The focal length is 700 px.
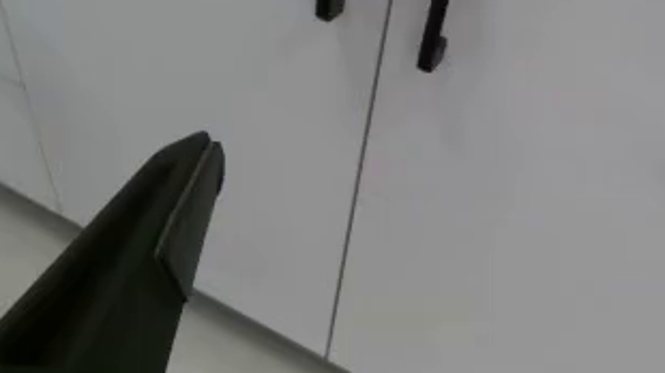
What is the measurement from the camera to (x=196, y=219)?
0.118m

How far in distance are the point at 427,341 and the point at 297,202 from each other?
207 mm

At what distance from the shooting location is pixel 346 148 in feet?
2.014

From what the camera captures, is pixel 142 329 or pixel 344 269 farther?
pixel 344 269

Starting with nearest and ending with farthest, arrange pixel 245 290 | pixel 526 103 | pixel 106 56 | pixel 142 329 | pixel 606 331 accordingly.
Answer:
pixel 142 329 → pixel 526 103 → pixel 606 331 → pixel 106 56 → pixel 245 290

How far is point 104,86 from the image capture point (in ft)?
2.486

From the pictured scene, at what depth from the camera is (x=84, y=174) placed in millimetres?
904

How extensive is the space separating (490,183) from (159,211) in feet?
1.518

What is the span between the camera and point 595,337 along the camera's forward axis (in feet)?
1.963

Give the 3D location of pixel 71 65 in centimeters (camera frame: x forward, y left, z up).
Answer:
(76.4, 27.0, 12.7)

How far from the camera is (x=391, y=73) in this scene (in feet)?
1.736

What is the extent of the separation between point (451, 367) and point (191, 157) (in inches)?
26.86

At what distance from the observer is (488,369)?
2.350ft

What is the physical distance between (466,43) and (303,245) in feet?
1.113

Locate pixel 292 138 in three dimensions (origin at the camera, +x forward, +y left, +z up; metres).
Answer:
(0.644, 0.036, 0.044)

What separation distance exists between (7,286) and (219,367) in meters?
0.311

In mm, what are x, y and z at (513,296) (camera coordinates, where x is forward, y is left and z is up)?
(617, -162, -101)

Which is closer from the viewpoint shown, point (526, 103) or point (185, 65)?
point (526, 103)

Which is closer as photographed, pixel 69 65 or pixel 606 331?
pixel 606 331

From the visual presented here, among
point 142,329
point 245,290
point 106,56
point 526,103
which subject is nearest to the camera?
point 142,329

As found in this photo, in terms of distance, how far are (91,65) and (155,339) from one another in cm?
69.4

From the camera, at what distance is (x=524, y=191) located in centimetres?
53.5

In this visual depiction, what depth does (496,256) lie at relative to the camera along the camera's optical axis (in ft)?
1.957
